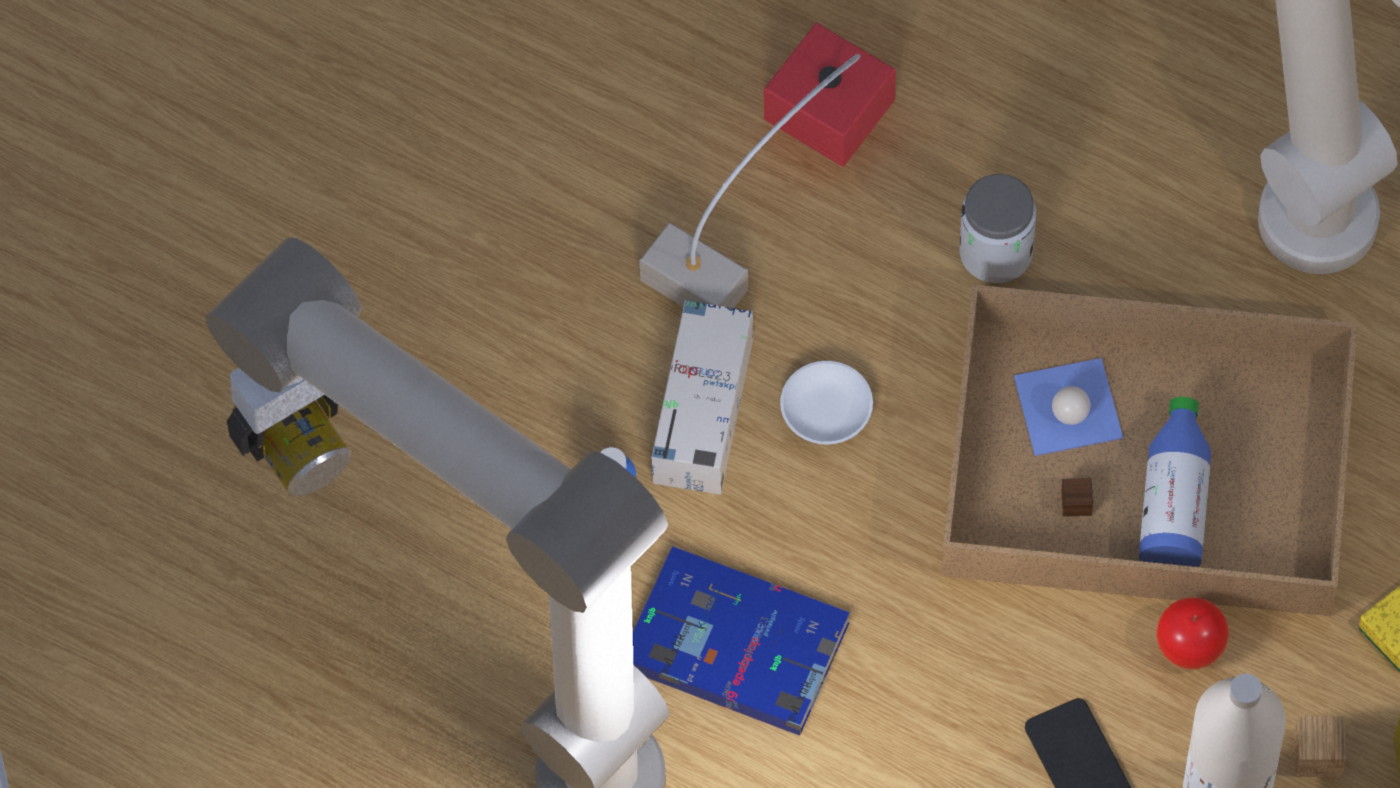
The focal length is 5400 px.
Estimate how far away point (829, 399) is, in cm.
563.9
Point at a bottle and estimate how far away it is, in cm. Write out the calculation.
Position in the image: (1236, 736)
Opposite edges: (1193, 727), (1281, 741)
Size in pixels = sqrt((1281 - 1193)^2 + (741 - 727)^2) = 89 px
Real size ≈ 8.5 cm
Distance = focal length * real size / size in pixels = 5400 * 8.5 / 89 = 515.7 cm
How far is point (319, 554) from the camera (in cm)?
557.8
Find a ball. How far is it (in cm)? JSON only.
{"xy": [1071, 405], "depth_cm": 558.7}
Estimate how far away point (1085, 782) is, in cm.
544.3
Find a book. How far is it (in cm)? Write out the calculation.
Position in the image: (737, 640)
Opposite edges: (645, 606), (826, 674)
Size in pixels = sqrt((826 - 645)^2 + (674 - 606)^2) = 193 px
Real size ≈ 19.9 cm
Distance = focal length * real size / size in pixels = 5400 * 19.9 / 193 = 556.8 cm
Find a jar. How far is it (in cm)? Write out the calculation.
Position in the image: (997, 228)
Opposite edges: (961, 226), (1034, 230)
Size in pixels = sqrt((1034 - 961)^2 + (230 - 226)^2) = 73 px
Real size ≈ 7.6 cm
Distance = focal length * real size / size in pixels = 5400 * 7.6 / 73 = 562.2 cm
